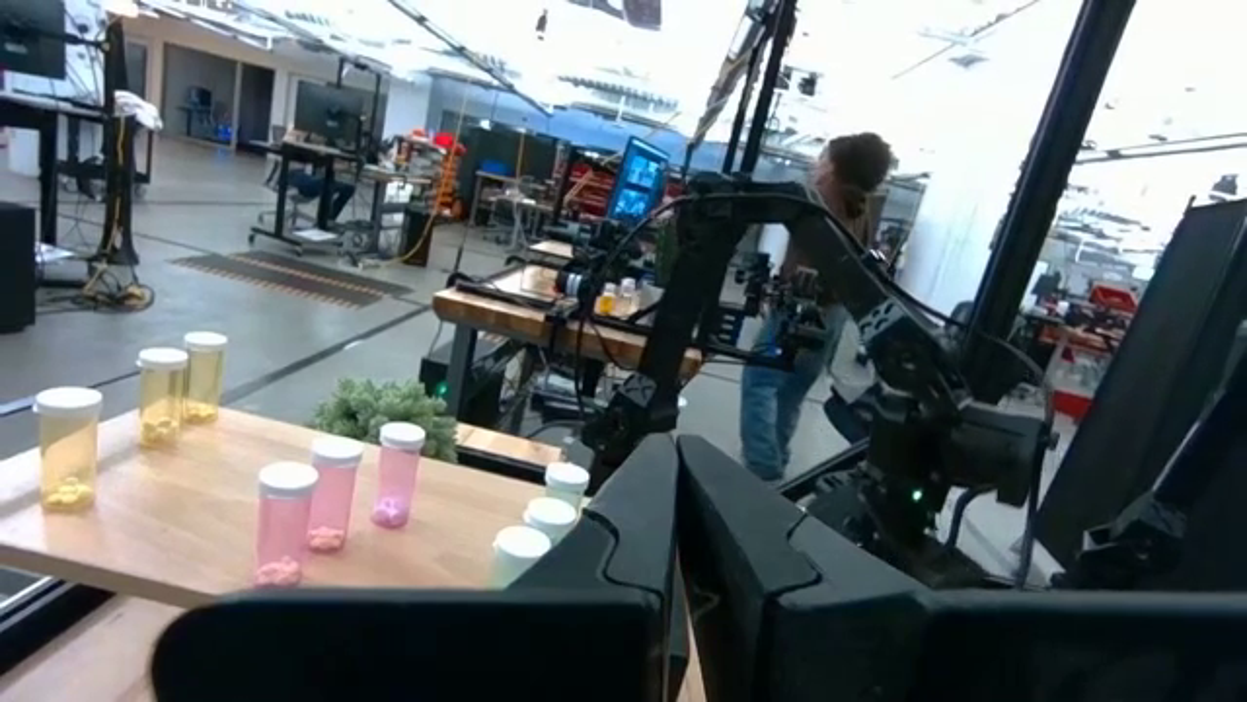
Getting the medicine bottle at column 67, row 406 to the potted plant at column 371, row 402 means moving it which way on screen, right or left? Right
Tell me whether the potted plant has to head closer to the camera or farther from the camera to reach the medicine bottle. Closer
